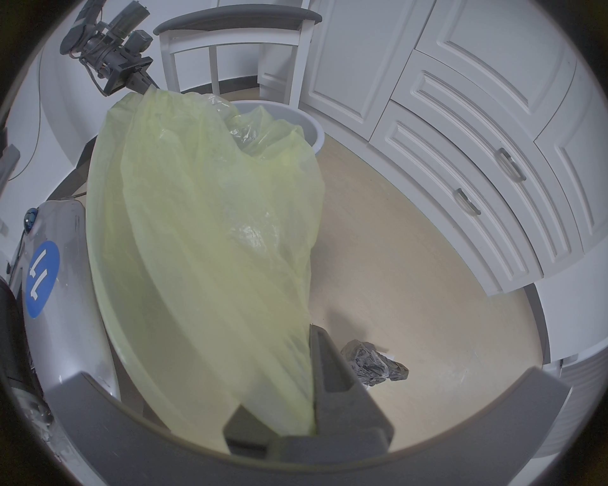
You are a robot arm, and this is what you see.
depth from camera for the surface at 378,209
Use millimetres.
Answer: It's 497mm away.
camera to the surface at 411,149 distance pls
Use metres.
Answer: Close to 0.435m.
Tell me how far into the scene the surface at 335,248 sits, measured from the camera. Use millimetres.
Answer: It's 405mm away.
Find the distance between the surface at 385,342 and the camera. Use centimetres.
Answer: Maybe 31.8cm.
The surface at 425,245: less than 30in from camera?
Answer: yes
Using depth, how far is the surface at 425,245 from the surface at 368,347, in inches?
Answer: It comes to 17.6in.
